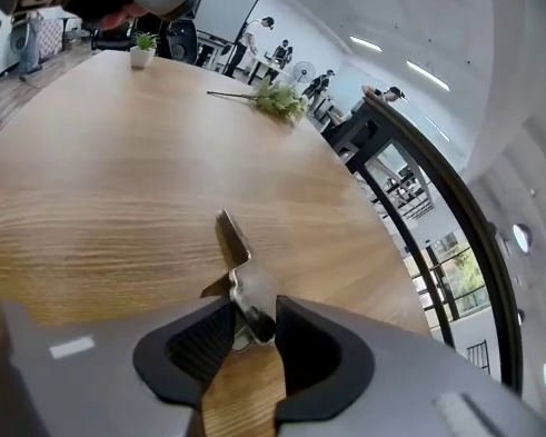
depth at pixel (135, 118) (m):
0.169
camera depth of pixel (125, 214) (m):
0.114
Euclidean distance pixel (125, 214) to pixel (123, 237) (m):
0.023
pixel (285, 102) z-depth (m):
0.435
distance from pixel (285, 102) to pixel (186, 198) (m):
0.439
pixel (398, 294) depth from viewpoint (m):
0.308
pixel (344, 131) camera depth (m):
0.675
